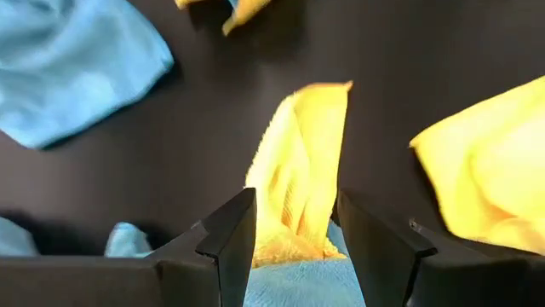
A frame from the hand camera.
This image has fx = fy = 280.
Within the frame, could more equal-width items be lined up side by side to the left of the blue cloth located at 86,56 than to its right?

No

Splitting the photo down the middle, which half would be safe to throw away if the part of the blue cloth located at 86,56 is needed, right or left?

Right

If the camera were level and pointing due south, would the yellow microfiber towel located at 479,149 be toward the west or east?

West

